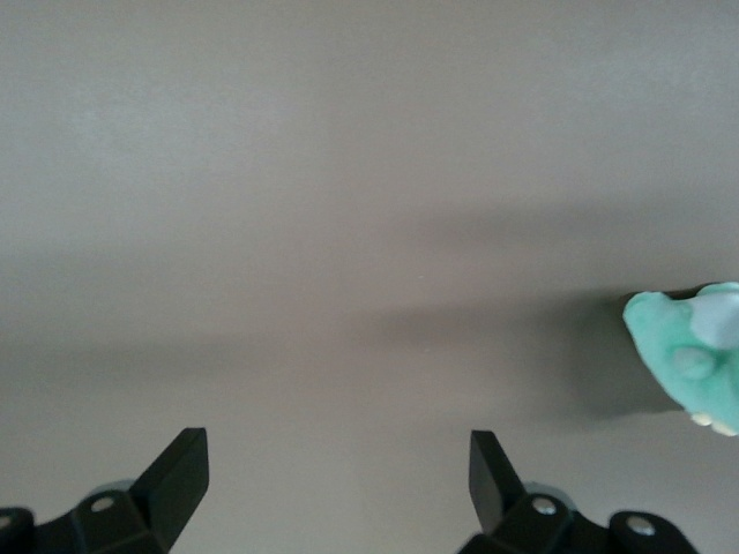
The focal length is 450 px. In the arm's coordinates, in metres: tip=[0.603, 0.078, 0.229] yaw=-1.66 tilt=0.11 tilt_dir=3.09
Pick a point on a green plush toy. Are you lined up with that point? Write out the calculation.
Green plush toy: pixel (686, 337)
Where the gripper would land: (355, 286)
Gap right in the image: about 0.247 m
Gap up in the image: about -0.025 m
Image right, in the arm's axes = (cos(yaw), sin(yaw)) = (cos(-1.66), sin(-1.66)) = (-0.089, -0.996)
Image up, in the arm's axes = (-sin(yaw), cos(yaw)) = (0.996, -0.089)
Move = gap right * image right + gap up * image up = 0.247 * (-0.089, -0.996) + (-0.025) * (0.996, -0.089) = (-0.047, -0.244) m
Goal = tip + move = (0.603, 0.078) + (-0.047, -0.244) = (0.556, -0.166) m
Length of the move = sqrt((-0.047)^2 + (-0.244)^2) = 0.248 m
Lined up (within 0.02 m)? 0.248 >= 0.02, so no
